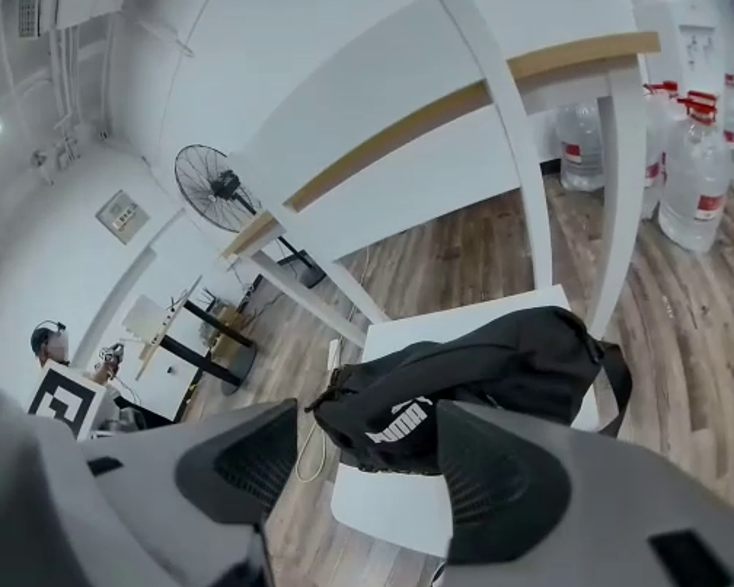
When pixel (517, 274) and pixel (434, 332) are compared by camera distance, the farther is pixel (517, 274).
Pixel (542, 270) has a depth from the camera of 0.302 m.
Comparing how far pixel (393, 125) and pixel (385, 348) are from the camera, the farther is pixel (385, 348).
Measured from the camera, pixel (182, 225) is 2.425 m away.
